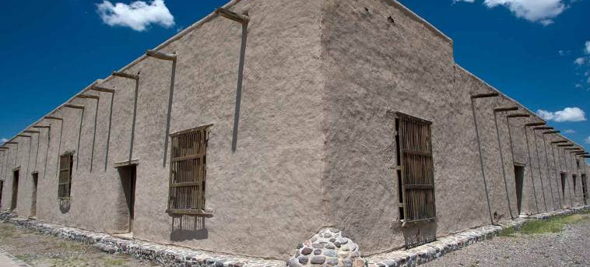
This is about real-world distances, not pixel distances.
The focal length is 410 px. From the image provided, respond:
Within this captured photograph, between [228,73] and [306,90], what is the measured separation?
1805 millimetres

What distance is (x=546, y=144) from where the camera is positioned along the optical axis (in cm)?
1574

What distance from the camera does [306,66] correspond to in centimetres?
563

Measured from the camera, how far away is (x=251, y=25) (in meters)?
6.57

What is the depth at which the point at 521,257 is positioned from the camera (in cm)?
671

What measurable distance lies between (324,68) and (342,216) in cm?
200

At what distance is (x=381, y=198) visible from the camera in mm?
6081

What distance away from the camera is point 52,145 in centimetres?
1439

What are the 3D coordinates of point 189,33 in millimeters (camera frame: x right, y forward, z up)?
(-2089, 8031, 1993)

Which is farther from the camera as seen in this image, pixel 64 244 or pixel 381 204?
pixel 64 244

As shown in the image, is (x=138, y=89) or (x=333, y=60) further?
(x=138, y=89)

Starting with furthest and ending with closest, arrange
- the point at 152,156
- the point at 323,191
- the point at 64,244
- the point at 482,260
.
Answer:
1. the point at 64,244
2. the point at 152,156
3. the point at 482,260
4. the point at 323,191

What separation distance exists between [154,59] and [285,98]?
180 inches

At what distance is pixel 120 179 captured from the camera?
31.9 ft

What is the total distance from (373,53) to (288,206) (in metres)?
2.80

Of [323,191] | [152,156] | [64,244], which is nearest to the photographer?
[323,191]

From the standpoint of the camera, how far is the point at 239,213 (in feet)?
20.4

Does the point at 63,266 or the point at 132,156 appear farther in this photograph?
the point at 132,156

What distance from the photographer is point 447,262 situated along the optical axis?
6.38m

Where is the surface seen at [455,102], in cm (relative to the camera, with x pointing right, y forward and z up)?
(354, 888, 69)

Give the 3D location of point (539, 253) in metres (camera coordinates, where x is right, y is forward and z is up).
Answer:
(4.20, 6.94, -2.05)

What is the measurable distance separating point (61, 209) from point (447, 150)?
37.3 feet

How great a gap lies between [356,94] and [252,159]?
5.99ft
